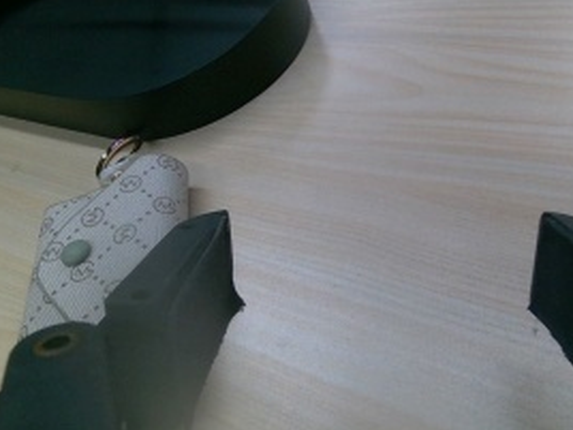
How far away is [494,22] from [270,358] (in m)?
0.185

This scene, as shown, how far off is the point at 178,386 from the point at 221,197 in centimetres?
14.0

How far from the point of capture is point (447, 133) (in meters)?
0.185

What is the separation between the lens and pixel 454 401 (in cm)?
13.1

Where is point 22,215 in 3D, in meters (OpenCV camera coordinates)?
(-0.130, 0.000, 0.246)

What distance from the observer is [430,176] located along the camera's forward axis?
17.7 centimetres

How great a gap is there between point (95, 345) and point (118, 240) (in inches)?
4.49

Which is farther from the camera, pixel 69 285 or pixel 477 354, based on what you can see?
pixel 69 285

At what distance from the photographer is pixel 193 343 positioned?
0.079 metres

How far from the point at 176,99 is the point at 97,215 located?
0.070 meters

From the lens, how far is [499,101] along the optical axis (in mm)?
186

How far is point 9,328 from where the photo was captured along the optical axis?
8.08 inches

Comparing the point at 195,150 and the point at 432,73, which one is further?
the point at 195,150

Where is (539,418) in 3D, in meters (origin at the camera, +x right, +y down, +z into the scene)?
(0.070, 0.056, 0.120)

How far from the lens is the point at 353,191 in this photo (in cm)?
18.6

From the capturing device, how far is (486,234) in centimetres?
15.5

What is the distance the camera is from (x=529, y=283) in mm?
141

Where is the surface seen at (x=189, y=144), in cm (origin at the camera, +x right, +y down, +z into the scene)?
(-4.7, -3.5, 23.6)

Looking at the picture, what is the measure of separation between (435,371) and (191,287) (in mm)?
92

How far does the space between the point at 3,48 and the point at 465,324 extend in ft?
1.263

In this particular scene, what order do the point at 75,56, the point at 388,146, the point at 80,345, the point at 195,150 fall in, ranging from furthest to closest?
1. the point at 75,56
2. the point at 195,150
3. the point at 388,146
4. the point at 80,345

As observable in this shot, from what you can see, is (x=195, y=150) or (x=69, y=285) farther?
(x=195, y=150)

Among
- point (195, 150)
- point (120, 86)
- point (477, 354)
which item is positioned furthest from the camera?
point (120, 86)
